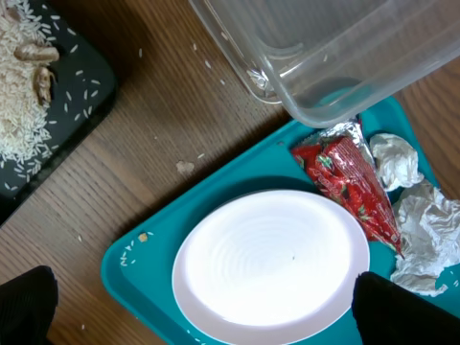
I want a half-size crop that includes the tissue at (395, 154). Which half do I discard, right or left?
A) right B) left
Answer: B
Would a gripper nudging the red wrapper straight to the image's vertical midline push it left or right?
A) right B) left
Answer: B
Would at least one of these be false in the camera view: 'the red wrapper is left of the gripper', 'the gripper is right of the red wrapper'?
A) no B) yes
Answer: B
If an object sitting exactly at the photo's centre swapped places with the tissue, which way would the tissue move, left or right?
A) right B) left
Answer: B
